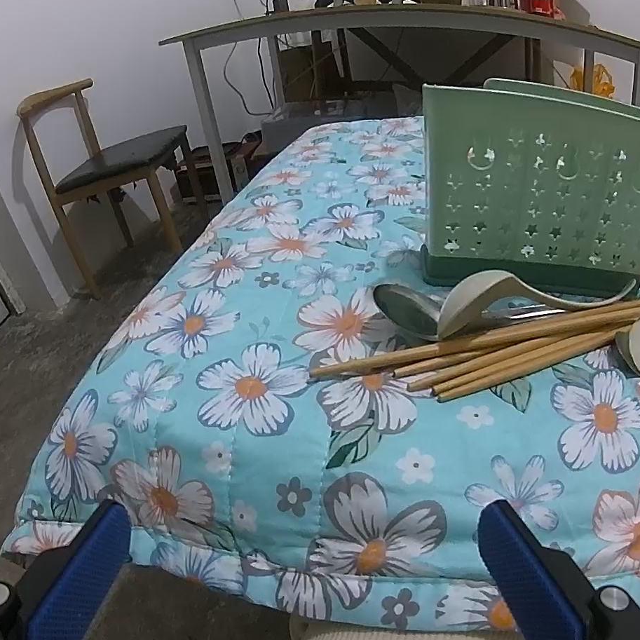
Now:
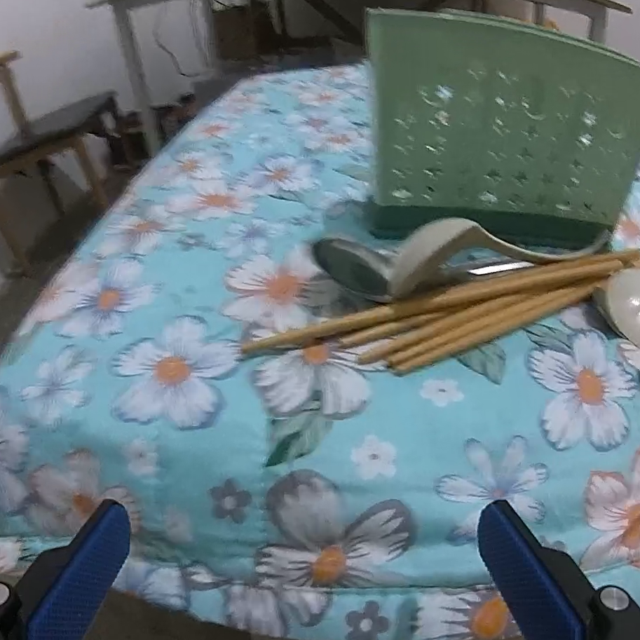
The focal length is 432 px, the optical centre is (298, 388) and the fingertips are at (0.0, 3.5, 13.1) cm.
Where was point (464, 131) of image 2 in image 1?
[505, 192]
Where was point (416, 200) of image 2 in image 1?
[464, 252]
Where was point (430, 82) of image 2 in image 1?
[475, 148]
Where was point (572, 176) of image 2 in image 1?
[601, 231]
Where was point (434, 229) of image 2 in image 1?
[477, 279]
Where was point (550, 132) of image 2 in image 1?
[581, 191]
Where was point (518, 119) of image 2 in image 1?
[552, 180]
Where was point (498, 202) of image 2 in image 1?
[535, 254]
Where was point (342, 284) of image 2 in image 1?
[397, 324]
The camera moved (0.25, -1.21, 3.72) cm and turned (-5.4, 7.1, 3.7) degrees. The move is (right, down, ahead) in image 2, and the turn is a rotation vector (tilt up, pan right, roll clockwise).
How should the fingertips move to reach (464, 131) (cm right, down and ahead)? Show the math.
Same point in image 1: (505, 192)
Lens distortion: too large to triangulate
Depth by eye ~ 19.6 cm
Right of the camera ~ 9.2 cm
Down from the camera ~ -14.3 cm
Offset = (right, down, depth) - fingertips = (9.2, -14.3, 19.6) - (0.0, 3.5, 13.1) = (9.2, -17.8, 6.5) cm
Would the fingertips close on that exact spot? no
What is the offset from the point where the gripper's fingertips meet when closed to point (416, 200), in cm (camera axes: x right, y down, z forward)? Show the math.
Same point in image 1: (464, 252)
Lens distortion: too large to triangulate
Depth by eye ~ 23.7 cm
Right of the camera ~ 7.1 cm
Down from the camera ~ -11.4 cm
Offset = (right, down, depth) - fingertips = (7.1, -11.4, 23.7) - (0.0, 3.5, 13.1) = (7.1, -14.9, 10.6) cm
Would the fingertips close on that exact spot? no
